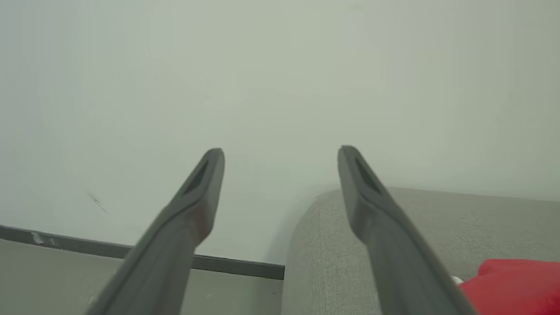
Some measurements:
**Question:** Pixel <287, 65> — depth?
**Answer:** It's about 442 mm away.

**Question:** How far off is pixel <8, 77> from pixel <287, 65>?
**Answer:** Looks like 528 mm.

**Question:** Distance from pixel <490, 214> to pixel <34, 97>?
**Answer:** About 786 mm apart.

